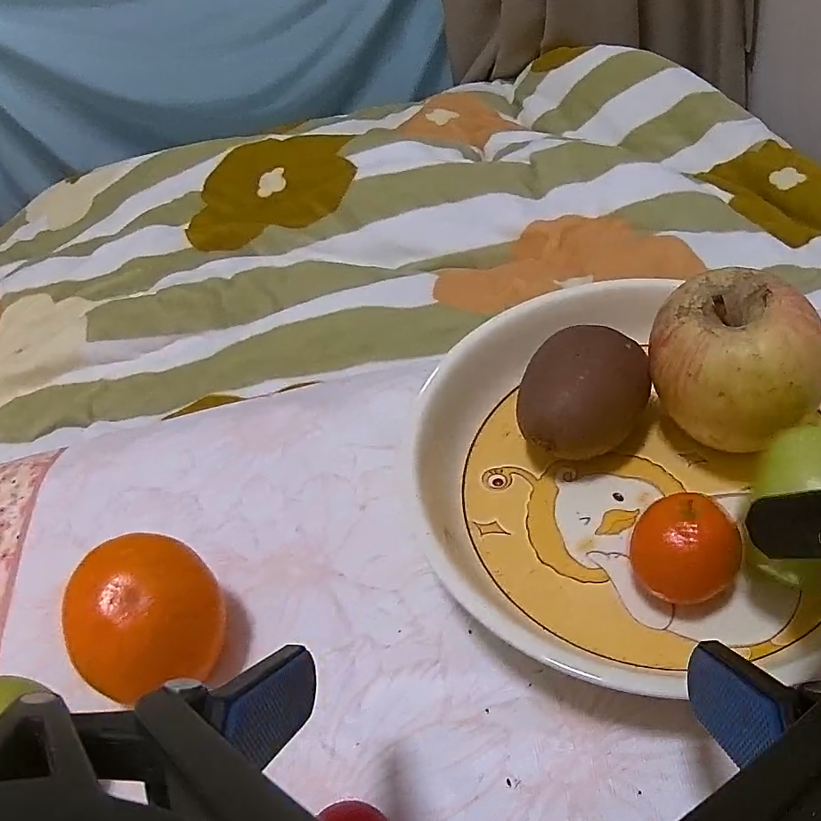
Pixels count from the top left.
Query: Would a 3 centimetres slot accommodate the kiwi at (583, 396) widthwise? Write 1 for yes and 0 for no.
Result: 0
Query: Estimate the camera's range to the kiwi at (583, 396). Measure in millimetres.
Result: Approximately 248 millimetres.
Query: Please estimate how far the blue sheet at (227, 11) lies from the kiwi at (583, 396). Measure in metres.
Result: Approximately 1.364 metres.
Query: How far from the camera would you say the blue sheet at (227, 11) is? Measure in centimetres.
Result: Approximately 99.8 centimetres.
